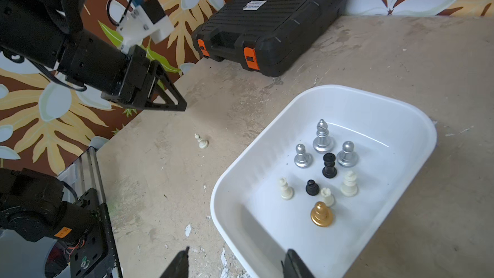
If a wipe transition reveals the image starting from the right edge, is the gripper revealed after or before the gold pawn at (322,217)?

after

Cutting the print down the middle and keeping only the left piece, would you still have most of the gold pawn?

no

